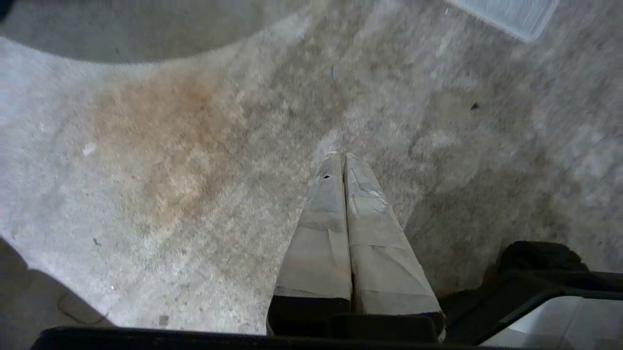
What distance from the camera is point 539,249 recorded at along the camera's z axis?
18.06 inches

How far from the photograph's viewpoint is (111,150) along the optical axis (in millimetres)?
567

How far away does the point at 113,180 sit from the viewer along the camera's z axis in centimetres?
57.1

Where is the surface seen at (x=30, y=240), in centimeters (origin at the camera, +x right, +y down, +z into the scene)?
(-52.6, 11.4, 58.7)

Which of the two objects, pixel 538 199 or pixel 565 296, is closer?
pixel 565 296

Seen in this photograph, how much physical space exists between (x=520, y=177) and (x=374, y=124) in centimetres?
26.7

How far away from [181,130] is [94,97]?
6.67 inches

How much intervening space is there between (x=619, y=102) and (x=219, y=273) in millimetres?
746

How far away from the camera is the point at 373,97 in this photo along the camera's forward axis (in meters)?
0.539

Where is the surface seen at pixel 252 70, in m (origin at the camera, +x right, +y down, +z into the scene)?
(-0.102, -0.189, 0.545)

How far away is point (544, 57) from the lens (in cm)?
52.2

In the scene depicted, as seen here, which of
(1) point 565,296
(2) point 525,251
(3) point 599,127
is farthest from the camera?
(3) point 599,127

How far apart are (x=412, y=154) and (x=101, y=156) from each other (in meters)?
0.556

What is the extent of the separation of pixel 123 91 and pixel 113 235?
10.34 inches

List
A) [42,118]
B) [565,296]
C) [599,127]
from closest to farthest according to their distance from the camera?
[565,296], [599,127], [42,118]

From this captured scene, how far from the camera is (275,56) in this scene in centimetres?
54.2

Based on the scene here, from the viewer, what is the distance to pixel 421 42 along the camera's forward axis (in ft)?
1.737

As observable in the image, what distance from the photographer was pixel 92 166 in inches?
22.50

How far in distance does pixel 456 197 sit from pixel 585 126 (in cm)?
24.5

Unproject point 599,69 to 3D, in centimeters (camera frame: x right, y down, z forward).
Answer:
(48.0, -18.3, 52.0)

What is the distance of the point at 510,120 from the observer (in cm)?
53.2

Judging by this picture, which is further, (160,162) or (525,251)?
(160,162)

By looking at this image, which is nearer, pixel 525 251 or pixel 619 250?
pixel 525 251
